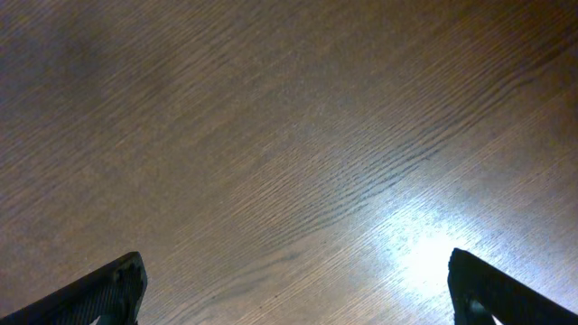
- Estimate the camera's range to the surface at (346, 122).
- Around 25.3 centimetres.
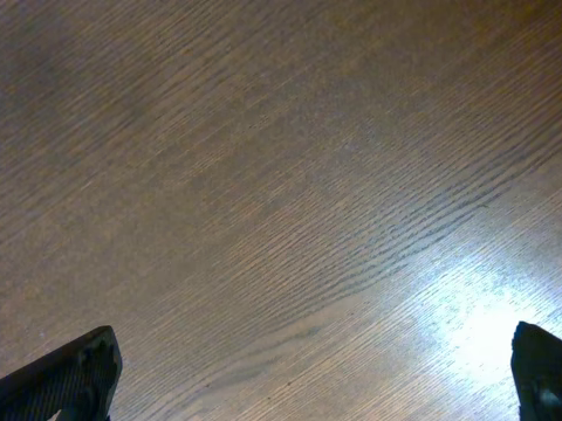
- Estimate the camera's range to the surface at (258, 331).
- Around 26.2 centimetres.
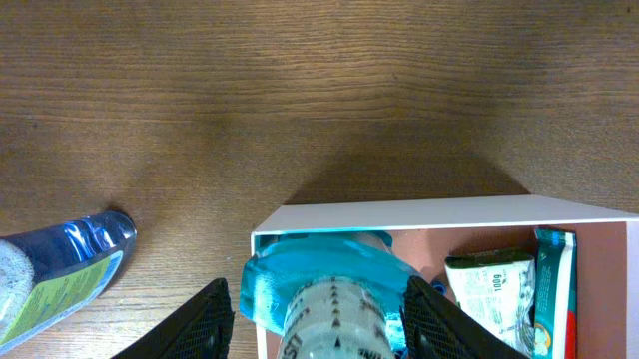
- Estimate the camera's range to the surface at (172, 132).
- Around 25.8 centimetres.
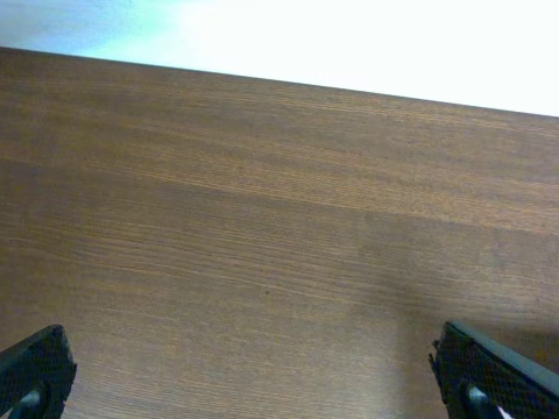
- Estimate the camera's range to the surface at (246, 325).
- Around 40.3 centimetres.
